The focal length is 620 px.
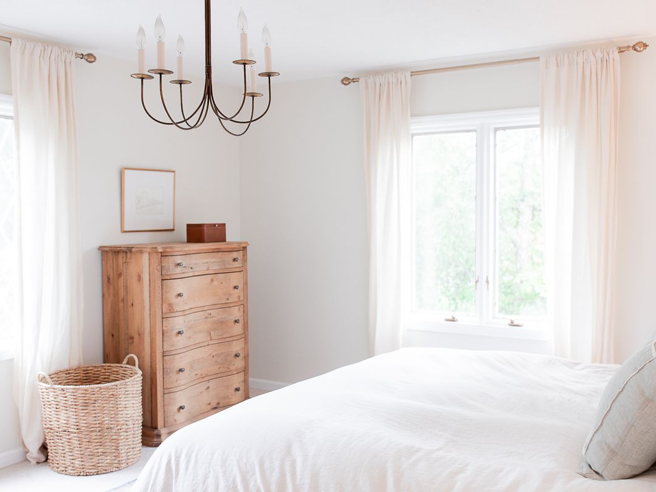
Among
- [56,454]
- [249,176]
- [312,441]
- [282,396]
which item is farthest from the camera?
[249,176]

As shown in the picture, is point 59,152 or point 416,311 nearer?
point 59,152

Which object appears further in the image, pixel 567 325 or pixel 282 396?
pixel 567 325

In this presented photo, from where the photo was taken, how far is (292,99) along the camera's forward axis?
16.4ft

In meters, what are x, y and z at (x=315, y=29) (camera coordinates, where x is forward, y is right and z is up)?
(3.57, -0.07, 1.24)

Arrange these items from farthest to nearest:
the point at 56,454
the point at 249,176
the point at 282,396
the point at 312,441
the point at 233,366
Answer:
the point at 249,176 > the point at 233,366 > the point at 56,454 > the point at 282,396 > the point at 312,441

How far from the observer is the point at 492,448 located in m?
1.89

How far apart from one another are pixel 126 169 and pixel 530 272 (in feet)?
9.31

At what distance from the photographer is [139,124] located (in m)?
4.41

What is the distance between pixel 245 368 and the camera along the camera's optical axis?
179 inches

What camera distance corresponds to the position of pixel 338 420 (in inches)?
82.1

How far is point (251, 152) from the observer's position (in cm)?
523

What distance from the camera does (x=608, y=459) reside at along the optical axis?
1.64 metres

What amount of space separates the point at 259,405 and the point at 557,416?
1.06 metres

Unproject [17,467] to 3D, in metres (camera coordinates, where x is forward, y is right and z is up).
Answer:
(3.65, -1.79, -1.28)

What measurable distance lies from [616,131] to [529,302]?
4.06ft

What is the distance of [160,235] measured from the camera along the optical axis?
458 centimetres

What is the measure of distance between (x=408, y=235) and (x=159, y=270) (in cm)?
174

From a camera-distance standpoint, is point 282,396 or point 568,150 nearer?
point 282,396

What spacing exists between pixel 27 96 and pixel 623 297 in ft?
12.3

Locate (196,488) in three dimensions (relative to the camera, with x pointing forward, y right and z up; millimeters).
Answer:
(1981, -415, -766)

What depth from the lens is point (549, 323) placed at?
3.95 meters

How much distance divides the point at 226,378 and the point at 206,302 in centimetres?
58
